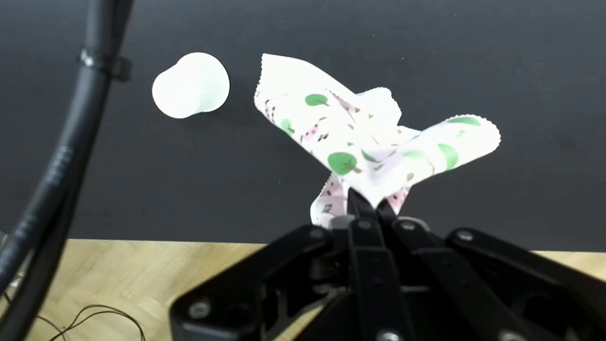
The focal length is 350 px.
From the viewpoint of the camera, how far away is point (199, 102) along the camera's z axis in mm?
456

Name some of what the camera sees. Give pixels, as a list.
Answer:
- cloth (332, 132)

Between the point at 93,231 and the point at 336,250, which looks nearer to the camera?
the point at 336,250

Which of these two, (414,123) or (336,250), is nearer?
(336,250)

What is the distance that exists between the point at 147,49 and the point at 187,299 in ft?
1.745

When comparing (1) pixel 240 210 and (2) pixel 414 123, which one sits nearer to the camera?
(2) pixel 414 123

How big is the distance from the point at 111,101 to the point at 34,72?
0.390 ft

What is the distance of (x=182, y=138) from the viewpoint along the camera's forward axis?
58.1 centimetres

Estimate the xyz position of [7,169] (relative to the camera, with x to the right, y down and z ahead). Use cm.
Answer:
(-52.0, -0.4, 60.9)

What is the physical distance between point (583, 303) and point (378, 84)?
48.4 centimetres

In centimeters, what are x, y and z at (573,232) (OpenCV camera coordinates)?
(49.4, 11.0, 63.9)

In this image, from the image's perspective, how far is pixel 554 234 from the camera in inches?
25.20

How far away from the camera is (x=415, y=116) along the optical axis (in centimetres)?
56.0

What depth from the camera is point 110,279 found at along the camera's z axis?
5.515 ft

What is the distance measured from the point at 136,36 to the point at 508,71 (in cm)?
56.4

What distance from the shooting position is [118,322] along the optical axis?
1.784m

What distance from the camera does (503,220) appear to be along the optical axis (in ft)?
2.072

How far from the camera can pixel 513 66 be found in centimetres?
52.8
